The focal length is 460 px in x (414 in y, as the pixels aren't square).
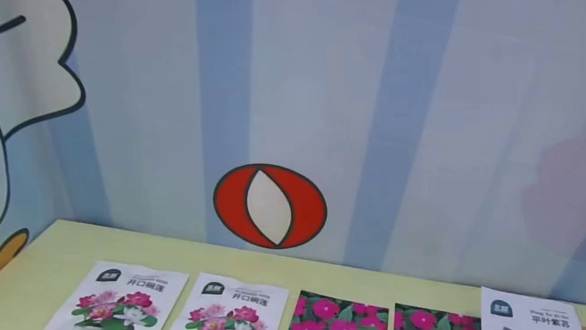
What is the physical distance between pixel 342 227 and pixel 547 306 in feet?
0.875

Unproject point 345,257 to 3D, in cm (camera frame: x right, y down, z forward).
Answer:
(6.9, 13.6, 60.4)

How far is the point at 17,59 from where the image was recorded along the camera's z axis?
1.775 ft

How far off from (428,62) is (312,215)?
248mm

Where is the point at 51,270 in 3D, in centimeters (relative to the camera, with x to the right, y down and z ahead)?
(-27.9, 13.7, 56.6)

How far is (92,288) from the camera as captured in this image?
1.768 feet

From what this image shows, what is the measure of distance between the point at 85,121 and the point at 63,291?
21.4cm

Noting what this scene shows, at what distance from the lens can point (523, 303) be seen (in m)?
0.492

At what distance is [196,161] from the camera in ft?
1.854

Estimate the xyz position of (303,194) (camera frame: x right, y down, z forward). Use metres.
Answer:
(0.014, 0.039, 0.564)

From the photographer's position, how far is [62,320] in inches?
19.59

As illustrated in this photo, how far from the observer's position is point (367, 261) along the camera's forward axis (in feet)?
1.963

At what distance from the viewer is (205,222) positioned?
61.1cm

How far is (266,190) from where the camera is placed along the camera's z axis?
570 millimetres

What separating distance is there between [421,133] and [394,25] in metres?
0.125

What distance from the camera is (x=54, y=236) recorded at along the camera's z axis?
61.6 centimetres

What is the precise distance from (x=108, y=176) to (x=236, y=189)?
0.162 meters

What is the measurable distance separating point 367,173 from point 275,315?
210mm
